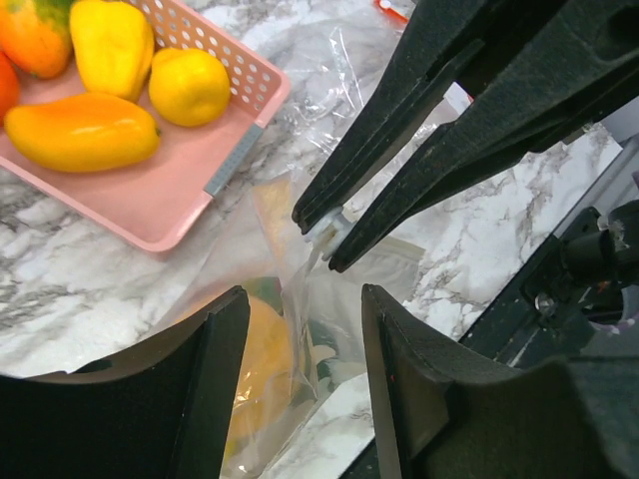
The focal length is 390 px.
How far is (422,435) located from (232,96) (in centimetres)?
42.6

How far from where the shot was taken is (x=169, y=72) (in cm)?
35.5

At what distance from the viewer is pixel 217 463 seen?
102 mm

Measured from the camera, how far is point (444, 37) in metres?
0.08

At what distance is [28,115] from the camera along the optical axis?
0.32 m

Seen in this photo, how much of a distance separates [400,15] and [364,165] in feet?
1.83

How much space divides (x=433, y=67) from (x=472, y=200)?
45.9 cm

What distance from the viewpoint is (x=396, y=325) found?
0.10 metres

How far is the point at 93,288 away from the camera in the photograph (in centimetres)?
34.9

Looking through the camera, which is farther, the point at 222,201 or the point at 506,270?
the point at 506,270

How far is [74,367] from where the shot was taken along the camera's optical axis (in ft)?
1.08

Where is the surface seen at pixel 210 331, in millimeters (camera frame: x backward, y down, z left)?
(-98, 22, 28)

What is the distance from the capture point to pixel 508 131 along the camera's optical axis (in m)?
0.08

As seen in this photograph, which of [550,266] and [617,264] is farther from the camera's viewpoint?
[550,266]

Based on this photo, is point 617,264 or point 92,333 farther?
point 617,264

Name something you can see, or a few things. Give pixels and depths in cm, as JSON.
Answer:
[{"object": "pink basket", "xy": [170, 200], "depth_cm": 38.9}, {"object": "white zipper slider", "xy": [324, 232], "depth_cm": 10.9}]

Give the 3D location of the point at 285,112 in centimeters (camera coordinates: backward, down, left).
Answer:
(-45.8, -15.5, 4.5)

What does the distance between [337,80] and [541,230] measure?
0.34 m
